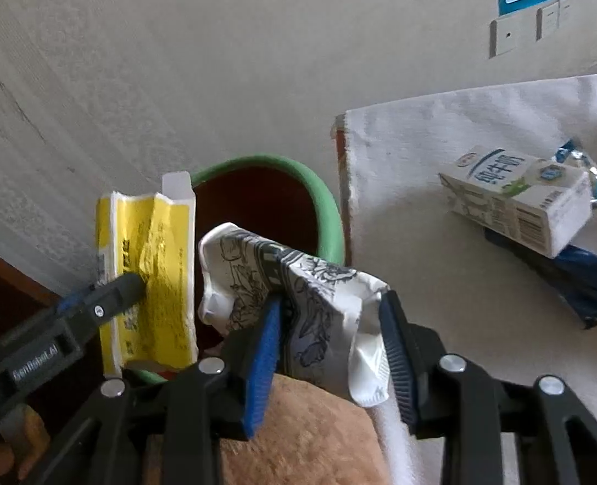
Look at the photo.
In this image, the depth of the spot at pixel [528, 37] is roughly 0.517 m.
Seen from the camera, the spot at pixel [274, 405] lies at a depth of 0.157 m.
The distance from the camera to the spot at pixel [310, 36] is 0.406 m.
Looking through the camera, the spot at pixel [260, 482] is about 0.125 m away.
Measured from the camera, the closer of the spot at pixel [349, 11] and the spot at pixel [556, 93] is the spot at pixel [556, 93].
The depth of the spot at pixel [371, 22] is 0.415 m.
